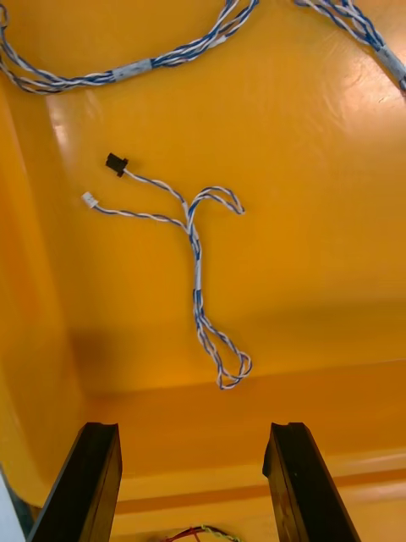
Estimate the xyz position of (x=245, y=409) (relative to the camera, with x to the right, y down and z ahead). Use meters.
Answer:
(0.031, 0.087, 0.209)

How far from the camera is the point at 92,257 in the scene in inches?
7.87

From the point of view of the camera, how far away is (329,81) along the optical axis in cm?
17.3

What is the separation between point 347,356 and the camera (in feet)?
0.75

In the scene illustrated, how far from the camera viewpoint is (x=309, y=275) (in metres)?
0.21

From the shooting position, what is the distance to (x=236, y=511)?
183 mm

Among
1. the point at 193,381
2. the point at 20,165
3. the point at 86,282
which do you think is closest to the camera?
the point at 20,165

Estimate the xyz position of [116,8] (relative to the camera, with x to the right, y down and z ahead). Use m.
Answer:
(-0.038, -0.126, 0.159)

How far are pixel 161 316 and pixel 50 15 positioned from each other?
0.17 metres

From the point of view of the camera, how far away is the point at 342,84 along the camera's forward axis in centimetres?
17.4

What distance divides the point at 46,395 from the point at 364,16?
0.26 metres

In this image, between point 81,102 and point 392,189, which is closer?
point 81,102

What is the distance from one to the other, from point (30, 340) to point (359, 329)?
0.20 meters

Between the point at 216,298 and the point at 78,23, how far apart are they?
0.535ft

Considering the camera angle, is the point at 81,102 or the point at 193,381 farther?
the point at 193,381

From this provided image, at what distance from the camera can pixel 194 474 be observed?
17.4cm

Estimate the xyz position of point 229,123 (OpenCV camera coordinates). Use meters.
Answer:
(0.018, -0.079, 0.178)

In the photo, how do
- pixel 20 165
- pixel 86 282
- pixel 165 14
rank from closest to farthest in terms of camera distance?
pixel 165 14
pixel 20 165
pixel 86 282

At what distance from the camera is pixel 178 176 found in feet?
0.61

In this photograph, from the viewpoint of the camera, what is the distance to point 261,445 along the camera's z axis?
0.601 ft

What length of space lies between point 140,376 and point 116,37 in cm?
19.8

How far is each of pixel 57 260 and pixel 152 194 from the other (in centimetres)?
7.0

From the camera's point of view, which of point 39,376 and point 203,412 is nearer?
point 39,376
